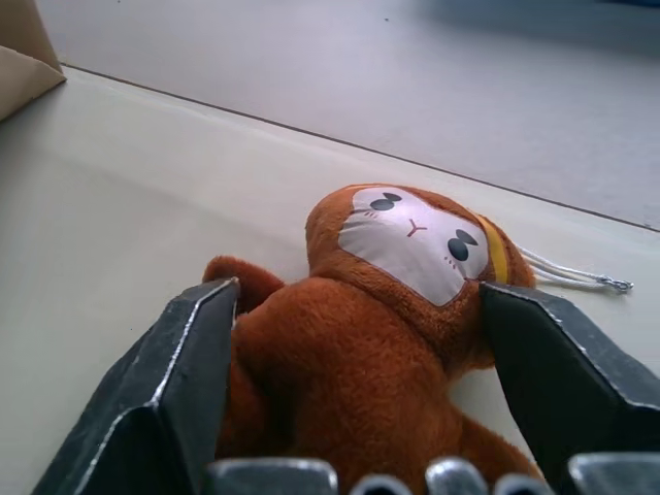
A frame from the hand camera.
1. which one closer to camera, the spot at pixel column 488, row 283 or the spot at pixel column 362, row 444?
the spot at pixel column 362, row 444
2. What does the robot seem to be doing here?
The gripper seems to be picking up or putting down a plush monkey.
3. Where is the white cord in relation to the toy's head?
Attached beside the toy's head
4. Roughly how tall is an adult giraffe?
An adult giraffe is roughly 4.3 to 5.5 metres tall.
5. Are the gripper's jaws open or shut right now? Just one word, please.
Open
